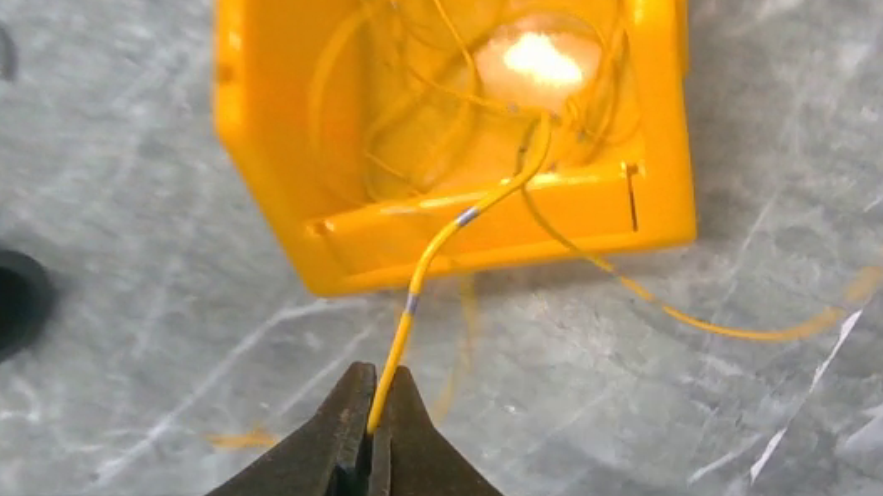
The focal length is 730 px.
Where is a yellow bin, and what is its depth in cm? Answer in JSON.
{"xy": [436, 15], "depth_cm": 26.8}
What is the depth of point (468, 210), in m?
0.205
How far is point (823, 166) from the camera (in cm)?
21.5
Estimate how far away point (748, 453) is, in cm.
21.0
